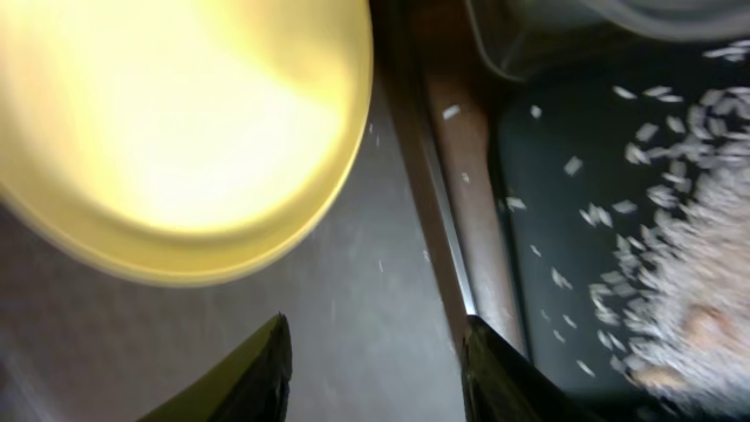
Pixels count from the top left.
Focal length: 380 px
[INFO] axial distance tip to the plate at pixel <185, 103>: 97 mm
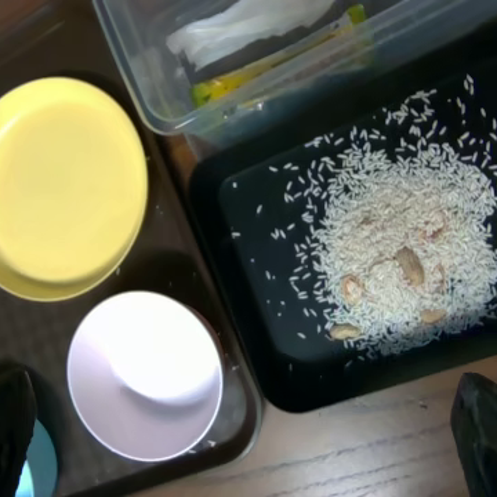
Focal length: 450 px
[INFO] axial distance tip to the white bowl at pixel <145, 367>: 215 mm
